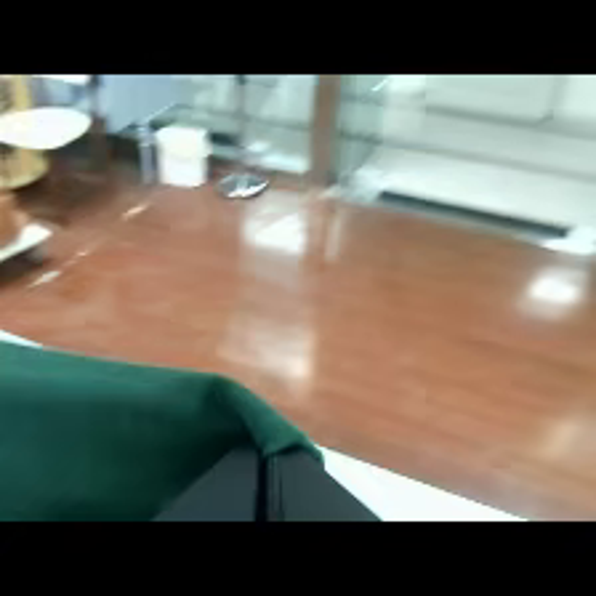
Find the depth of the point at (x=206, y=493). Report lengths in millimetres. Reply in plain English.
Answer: The depth is 143 millimeters.
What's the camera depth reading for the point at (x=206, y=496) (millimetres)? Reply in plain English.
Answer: It's about 142 millimeters away.
